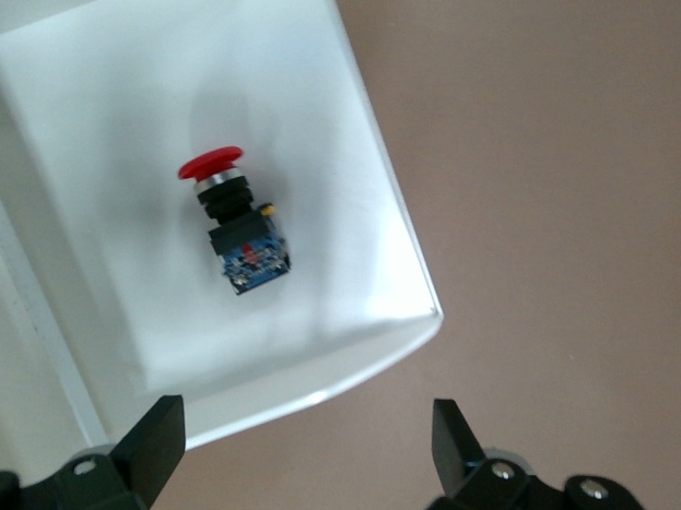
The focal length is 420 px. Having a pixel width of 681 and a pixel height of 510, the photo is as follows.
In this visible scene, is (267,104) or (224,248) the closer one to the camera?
(224,248)

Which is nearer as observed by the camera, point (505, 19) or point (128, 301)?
point (128, 301)

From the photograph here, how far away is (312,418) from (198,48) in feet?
1.12

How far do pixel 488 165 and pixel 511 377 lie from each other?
0.682 feet

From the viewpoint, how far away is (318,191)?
30.1 centimetres

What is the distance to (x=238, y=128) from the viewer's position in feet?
0.97

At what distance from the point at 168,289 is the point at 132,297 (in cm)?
2.7

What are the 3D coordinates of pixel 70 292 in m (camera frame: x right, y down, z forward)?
(-0.196, 0.027, 0.304)

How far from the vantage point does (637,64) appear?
15.34 inches

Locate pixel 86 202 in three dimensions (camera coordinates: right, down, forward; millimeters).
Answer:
(-179, -37, 297)

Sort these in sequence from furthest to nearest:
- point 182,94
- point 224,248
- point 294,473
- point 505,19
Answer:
point 294,473, point 505,19, point 182,94, point 224,248

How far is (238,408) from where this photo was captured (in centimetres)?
28.0

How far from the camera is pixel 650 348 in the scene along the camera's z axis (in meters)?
0.41

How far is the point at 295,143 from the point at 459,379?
27.7 centimetres

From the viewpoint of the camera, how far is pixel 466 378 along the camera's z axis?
16.35 inches

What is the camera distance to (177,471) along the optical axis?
42.7cm

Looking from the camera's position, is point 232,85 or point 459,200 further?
point 459,200

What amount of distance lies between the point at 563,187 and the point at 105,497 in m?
0.42

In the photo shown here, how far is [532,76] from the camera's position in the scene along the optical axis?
0.39 m

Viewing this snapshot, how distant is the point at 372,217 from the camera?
12.00 inches

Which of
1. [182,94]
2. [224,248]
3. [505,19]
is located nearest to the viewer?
[224,248]

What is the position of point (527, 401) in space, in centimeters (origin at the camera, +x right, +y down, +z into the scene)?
(18.5, 14.5, 41.6)

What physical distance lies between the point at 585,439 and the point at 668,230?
0.721ft
